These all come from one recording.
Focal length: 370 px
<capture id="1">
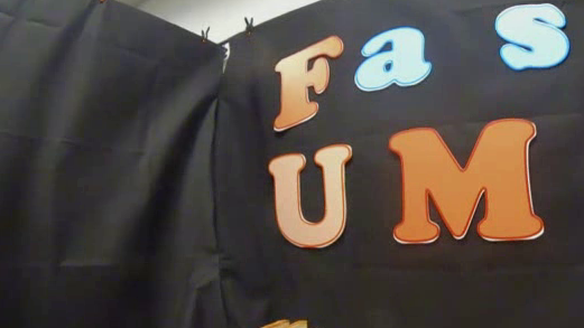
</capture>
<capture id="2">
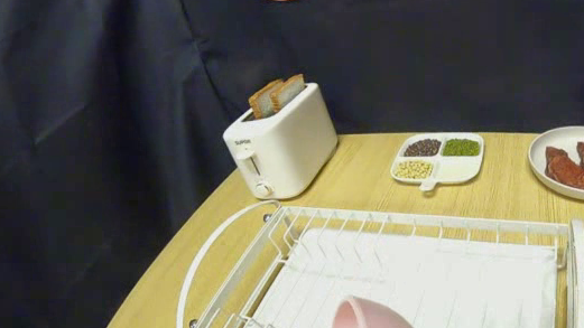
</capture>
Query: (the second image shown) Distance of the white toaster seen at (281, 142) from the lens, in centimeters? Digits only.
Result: 58.4
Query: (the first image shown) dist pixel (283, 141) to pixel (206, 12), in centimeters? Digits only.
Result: 115.4
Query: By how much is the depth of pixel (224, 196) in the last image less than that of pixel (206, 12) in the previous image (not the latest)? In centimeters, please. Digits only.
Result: 101.7
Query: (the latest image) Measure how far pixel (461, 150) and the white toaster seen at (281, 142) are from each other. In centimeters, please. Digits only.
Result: 29.9
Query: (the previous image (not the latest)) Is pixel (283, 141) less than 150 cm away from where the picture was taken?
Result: yes
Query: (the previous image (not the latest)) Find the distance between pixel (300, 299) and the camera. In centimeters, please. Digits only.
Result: 90.9
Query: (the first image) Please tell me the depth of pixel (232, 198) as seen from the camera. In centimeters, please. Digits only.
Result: 114.7
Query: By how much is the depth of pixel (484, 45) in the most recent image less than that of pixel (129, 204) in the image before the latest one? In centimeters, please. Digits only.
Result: 39.6
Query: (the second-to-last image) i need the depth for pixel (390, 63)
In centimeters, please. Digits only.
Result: 91.9
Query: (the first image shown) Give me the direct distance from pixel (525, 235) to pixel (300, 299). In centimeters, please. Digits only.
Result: 59.4
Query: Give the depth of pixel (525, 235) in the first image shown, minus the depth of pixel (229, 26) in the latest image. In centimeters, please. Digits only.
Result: -29.3
